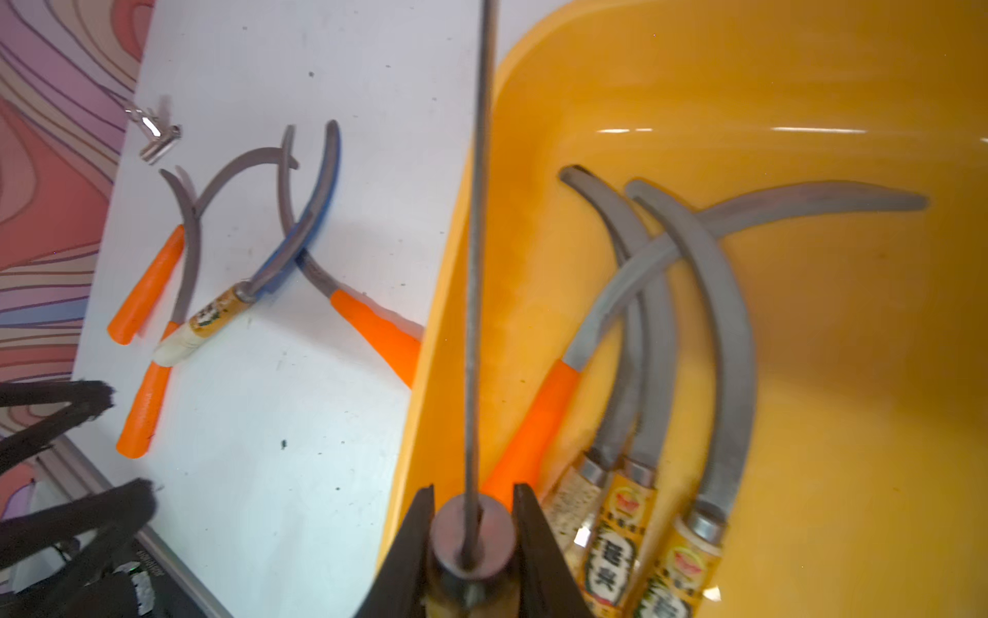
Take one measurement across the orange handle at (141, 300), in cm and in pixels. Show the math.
Real size ≈ 13.4 cm
Edge pixels: (115, 340), (184, 237)
Size in pixels = √((184 − 115)² + (340 − 237)²) = 124 px
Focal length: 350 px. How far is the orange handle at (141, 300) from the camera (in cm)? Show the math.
Depth = focal length × real size ÷ size in pixels = 350 × 13.4 ÷ 124 = 37.8 cm
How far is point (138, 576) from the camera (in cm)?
34.0
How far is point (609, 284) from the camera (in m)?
0.193
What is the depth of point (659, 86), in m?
0.176
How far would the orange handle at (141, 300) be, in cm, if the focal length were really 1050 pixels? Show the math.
Depth = focal length × real size ÷ size in pixels = 1050 × 13.4 ÷ 124 = 113.5 cm
